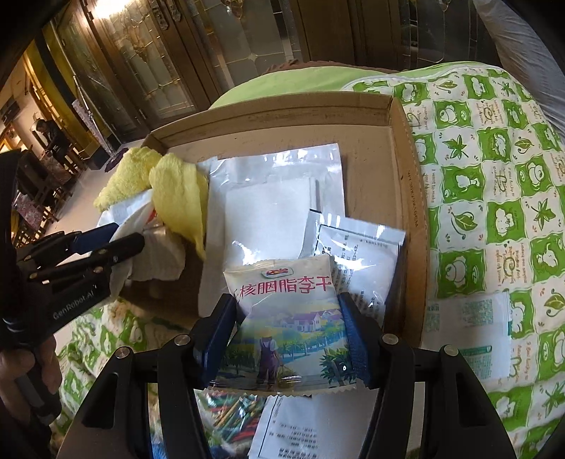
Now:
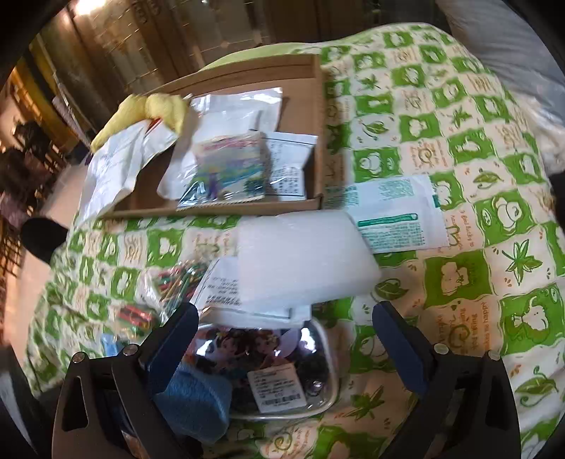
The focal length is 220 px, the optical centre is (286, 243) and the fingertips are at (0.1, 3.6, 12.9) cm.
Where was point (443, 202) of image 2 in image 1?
[515, 328]
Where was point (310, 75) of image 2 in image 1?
[384, 123]
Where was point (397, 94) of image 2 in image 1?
[487, 171]
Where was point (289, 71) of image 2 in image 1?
[358, 114]
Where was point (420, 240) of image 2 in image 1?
[487, 374]
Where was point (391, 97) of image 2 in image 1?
[481, 175]
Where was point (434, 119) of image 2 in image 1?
[520, 212]
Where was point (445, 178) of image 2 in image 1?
[523, 298]
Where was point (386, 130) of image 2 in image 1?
[475, 225]
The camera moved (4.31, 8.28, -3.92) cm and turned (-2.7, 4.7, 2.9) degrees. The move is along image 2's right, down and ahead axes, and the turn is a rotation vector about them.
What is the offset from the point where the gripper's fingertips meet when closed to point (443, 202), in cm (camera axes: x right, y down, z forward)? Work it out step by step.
Match in image 1: (515, 328)
Lens distortion: too large to triangulate
Depth by eye ≈ 13.7 cm
Right of the camera ≈ 12.3 cm
Down from the camera ≈ -3.2 cm
Offset = (right, down, depth) − fingertips = (12.3, -3.2, 13.7) − (0.1, 3.6, 12.9) = (12.2, -6.8, 0.8) cm
Would closing now pinch that exact spot? no
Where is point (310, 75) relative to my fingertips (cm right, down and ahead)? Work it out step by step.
Match in image 1: (384, 123)
Lens distortion: too large to triangulate
Depth by eye ≈ 21.9 cm
Right of the camera ≈ 3.1 cm
Down from the camera ≈ -21.4 cm
Offset = (right, down, depth) − fingertips = (3.1, -21.4, 21.9) − (0.1, 3.6, 12.9) = (3.0, -25.0, 9.0) cm
Would closing now pinch that exact spot? no
